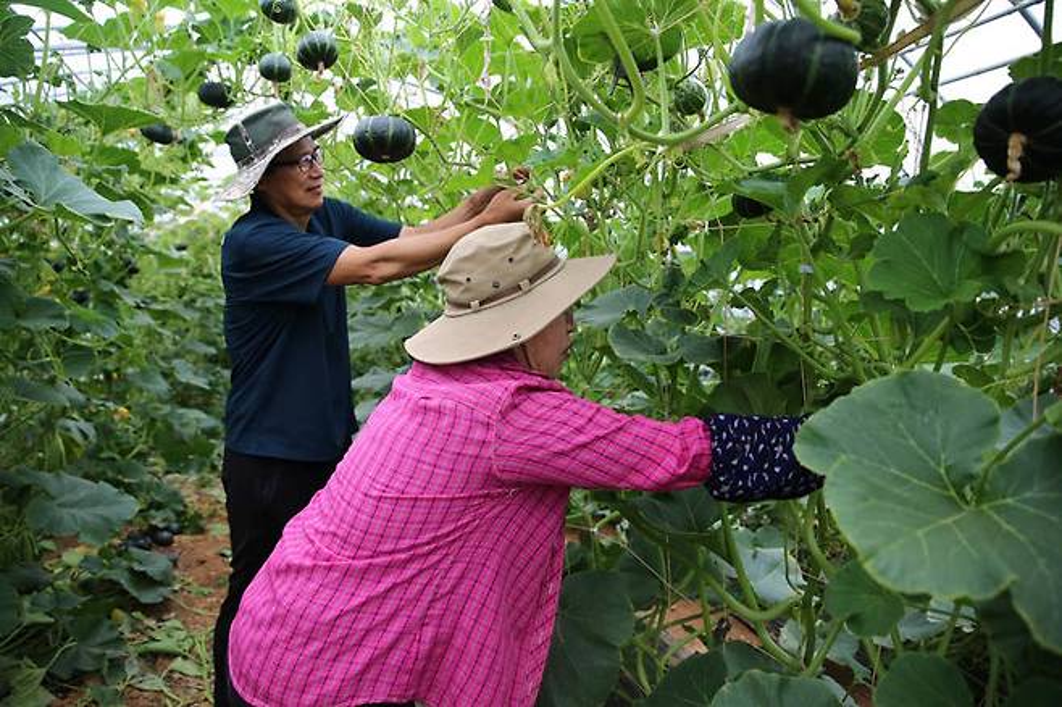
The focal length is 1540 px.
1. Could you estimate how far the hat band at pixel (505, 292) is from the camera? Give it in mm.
2409 mm.
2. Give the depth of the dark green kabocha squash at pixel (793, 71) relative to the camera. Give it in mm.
1780 mm.
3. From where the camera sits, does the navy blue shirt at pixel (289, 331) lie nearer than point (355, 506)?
No.
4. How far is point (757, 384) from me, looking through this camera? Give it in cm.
239 cm.
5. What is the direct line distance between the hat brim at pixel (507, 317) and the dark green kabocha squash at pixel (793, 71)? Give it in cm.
74 cm.
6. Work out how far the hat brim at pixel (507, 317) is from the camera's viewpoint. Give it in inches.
94 in.
